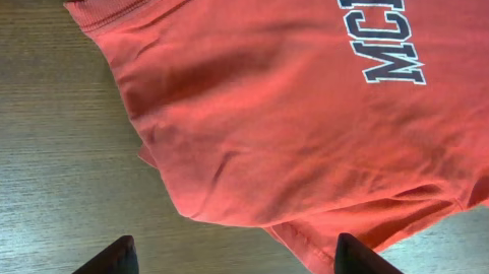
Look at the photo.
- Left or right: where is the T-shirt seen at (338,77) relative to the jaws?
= right
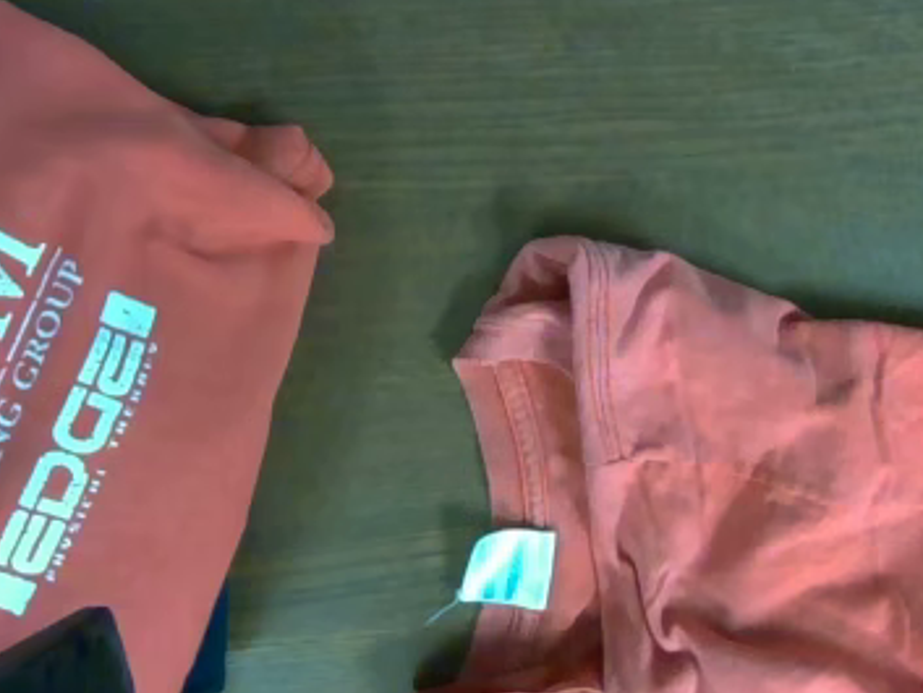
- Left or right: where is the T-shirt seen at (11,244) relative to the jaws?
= left
